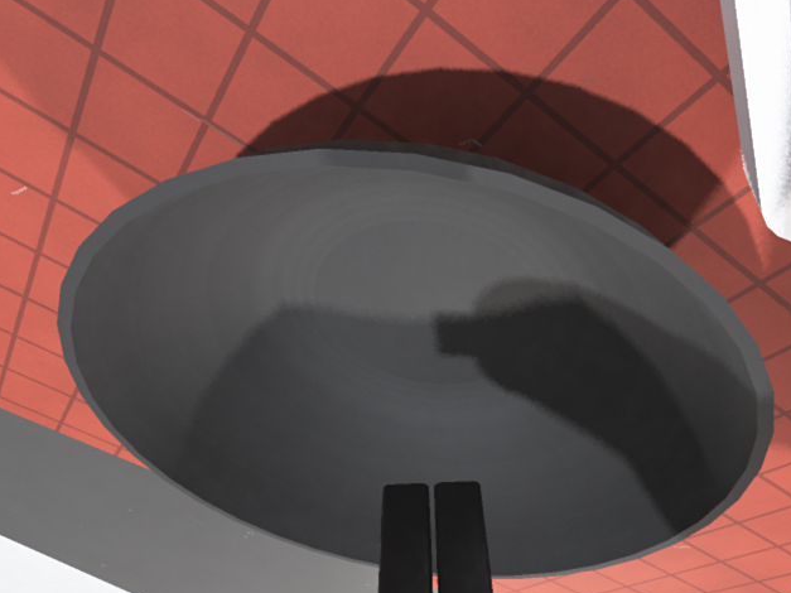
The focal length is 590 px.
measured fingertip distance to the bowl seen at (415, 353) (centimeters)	8
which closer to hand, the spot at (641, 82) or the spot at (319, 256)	spot at (319, 256)
